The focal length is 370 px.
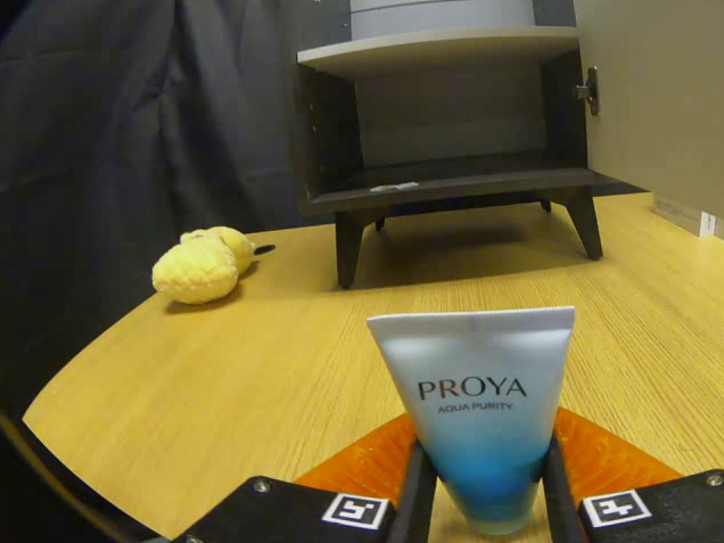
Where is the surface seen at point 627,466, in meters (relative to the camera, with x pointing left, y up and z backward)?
(-0.068, -0.068, -0.073)

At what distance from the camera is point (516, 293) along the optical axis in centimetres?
37.6

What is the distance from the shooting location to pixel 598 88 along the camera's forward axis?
0.922 ft

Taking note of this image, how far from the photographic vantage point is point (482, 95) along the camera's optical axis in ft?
1.80

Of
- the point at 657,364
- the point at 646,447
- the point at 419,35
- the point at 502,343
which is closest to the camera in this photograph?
the point at 502,343

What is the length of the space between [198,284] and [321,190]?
0.737 ft

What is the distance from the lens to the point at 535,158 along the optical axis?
0.46m

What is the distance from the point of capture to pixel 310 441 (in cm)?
23.2

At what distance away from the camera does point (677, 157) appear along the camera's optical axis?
0.18m

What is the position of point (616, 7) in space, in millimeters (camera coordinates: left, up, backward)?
(-203, 285, -198)

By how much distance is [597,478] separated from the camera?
0.07 metres

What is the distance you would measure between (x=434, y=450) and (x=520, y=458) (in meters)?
0.03

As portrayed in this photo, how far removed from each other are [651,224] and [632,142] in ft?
1.07

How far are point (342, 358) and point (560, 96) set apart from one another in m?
0.47

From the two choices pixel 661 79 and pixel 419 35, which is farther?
pixel 419 35

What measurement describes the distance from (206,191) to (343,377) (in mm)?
859

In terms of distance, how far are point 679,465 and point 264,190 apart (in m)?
0.99

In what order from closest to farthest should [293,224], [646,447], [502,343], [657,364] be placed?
[502,343] < [646,447] < [657,364] < [293,224]

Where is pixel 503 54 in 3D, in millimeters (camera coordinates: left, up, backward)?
(-158, 324, -380)

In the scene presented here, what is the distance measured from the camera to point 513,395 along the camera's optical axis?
87 millimetres

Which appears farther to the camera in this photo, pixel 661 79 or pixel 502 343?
pixel 661 79

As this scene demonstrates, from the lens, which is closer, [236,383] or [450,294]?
[236,383]

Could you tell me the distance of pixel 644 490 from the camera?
0.178ft
